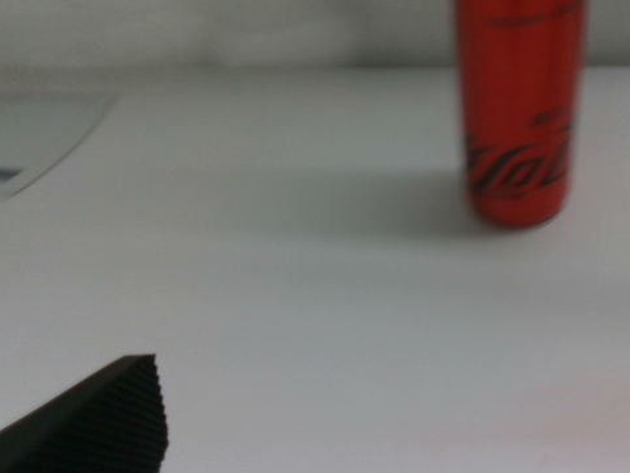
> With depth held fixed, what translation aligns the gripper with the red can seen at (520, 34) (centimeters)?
Translate 4.7 centimeters to the right and 6.6 centimeters up.
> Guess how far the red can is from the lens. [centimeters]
Somewhere near 24.1 centimeters.
